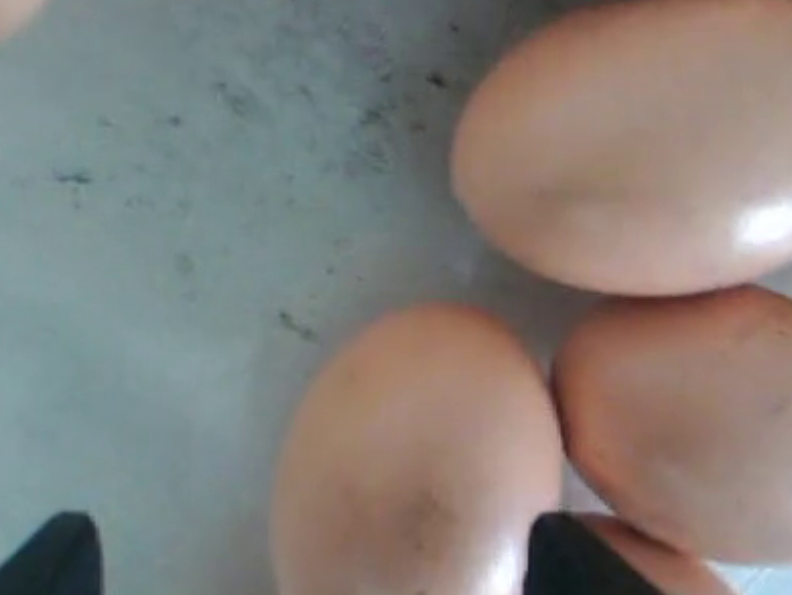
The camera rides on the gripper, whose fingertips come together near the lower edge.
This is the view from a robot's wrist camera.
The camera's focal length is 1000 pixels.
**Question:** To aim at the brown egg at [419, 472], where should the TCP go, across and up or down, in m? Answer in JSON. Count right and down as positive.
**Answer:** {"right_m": 0.013, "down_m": -0.004}

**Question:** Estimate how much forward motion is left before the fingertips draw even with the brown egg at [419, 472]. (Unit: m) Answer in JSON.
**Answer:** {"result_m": 0.019}

